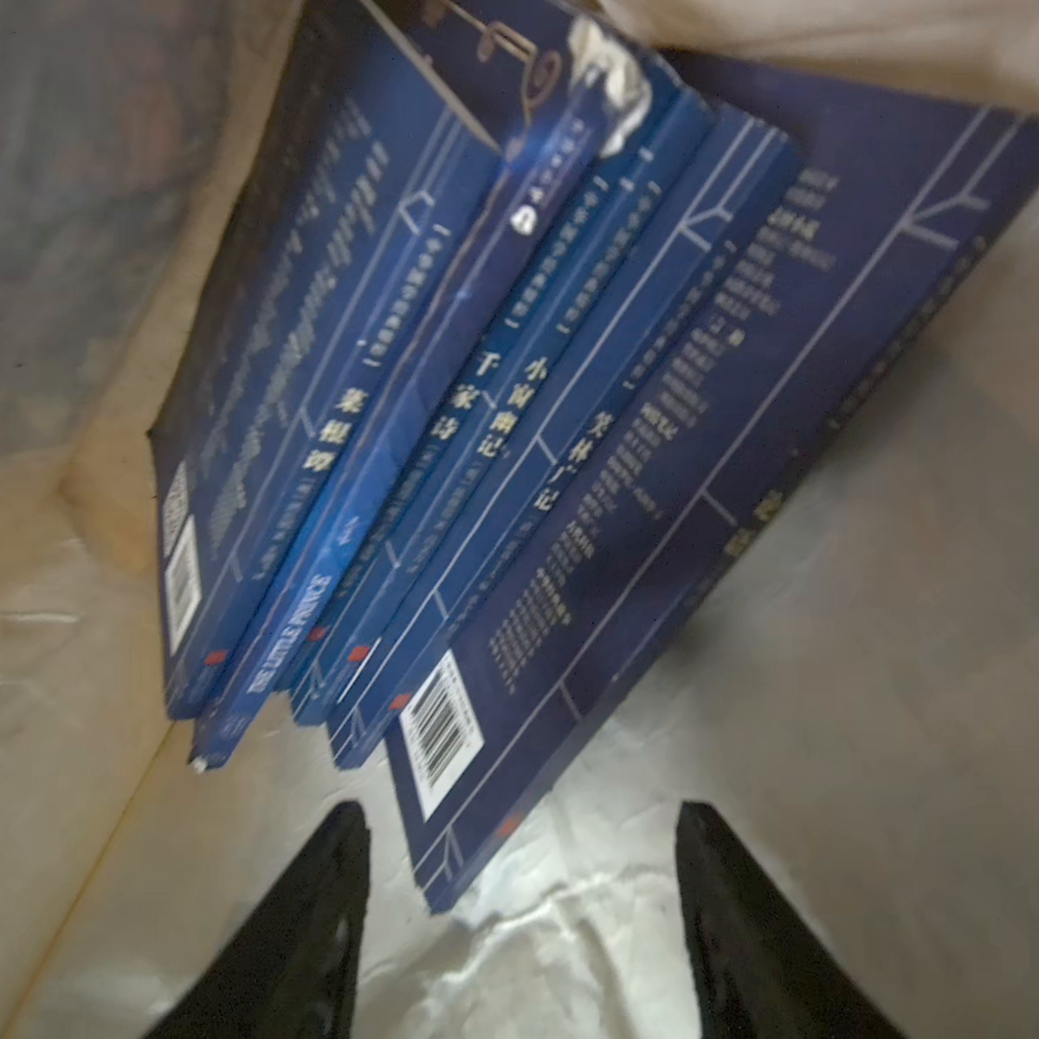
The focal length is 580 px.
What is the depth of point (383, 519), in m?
0.153
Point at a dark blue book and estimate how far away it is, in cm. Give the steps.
Position in the image: (469, 442)
Opposite edges: (306, 723), (682, 85)
Size in pixels = √((682 − 306)² + (723 − 85)²) = 741 px
Real size ≈ 18.2 cm
Depth = focal length × real size / size in pixels = 580 × 18.2 / 741 = 14.2 cm
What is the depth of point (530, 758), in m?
0.132
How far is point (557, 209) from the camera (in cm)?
11.6
